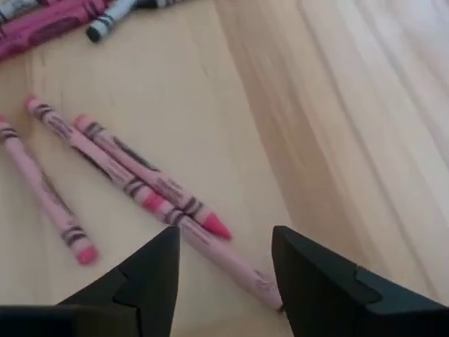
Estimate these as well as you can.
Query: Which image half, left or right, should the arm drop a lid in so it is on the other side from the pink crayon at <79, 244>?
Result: Right
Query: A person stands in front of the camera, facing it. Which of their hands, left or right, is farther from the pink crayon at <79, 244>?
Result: Left
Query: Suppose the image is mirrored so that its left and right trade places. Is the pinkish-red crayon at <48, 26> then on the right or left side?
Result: Right
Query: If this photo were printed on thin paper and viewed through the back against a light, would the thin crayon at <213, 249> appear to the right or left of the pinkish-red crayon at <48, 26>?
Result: Left
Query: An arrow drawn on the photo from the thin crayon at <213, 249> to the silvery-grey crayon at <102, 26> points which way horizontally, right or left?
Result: Left
